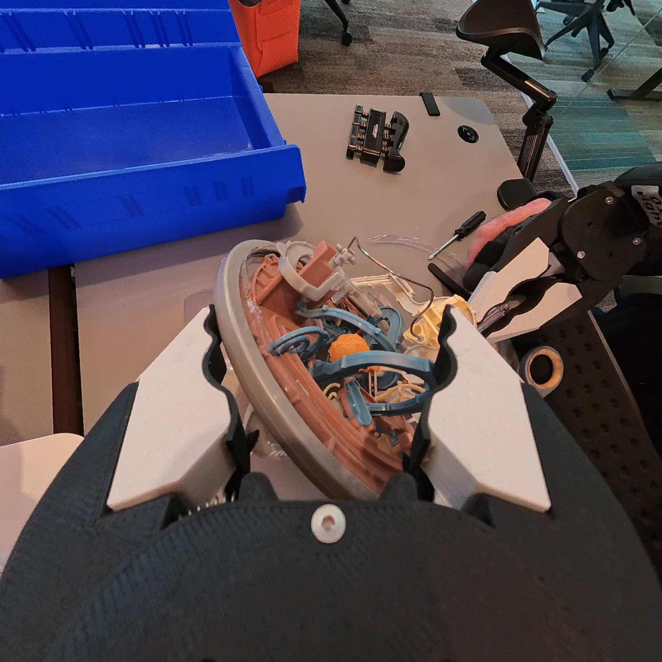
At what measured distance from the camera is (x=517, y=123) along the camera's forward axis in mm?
1708

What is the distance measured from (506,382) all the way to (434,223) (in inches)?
12.90

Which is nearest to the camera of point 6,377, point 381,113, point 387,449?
point 387,449

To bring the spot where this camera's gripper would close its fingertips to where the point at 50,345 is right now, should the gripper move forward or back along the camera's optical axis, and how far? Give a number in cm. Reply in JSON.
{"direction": "forward", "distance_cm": 8.7}

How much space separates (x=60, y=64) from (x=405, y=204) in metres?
0.38

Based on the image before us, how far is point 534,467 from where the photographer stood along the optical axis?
6.2 centimetres

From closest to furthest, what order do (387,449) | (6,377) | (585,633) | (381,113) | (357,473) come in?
(585,633), (357,473), (387,449), (6,377), (381,113)

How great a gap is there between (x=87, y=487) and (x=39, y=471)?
24.1 cm

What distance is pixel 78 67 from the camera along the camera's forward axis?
276mm

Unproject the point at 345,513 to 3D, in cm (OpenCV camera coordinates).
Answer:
(0.3, 3.3, 5.1)

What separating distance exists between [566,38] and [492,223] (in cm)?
319.5

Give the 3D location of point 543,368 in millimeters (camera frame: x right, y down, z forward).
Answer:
(238, 42, 311)

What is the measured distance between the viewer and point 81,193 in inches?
7.56

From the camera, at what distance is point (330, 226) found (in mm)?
329

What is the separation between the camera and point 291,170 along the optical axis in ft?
0.81

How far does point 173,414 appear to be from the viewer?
74 millimetres

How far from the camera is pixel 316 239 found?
1.051 ft

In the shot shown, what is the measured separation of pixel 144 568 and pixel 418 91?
217.2cm

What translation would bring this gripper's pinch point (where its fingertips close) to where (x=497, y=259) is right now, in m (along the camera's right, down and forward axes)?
(0.147, -0.048, 0.093)

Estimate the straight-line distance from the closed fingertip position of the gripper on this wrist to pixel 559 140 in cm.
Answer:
245.2

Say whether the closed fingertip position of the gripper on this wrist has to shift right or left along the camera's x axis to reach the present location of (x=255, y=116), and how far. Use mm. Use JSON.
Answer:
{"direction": "left", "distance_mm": 81}

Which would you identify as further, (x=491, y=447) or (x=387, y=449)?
(x=387, y=449)

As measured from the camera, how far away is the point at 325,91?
145.1cm

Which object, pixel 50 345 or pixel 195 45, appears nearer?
pixel 50 345

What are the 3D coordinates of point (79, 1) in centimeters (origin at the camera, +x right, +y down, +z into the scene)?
(-22.1, -29.0, 24.4)

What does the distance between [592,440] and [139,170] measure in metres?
0.48

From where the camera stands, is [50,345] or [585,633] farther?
[50,345]
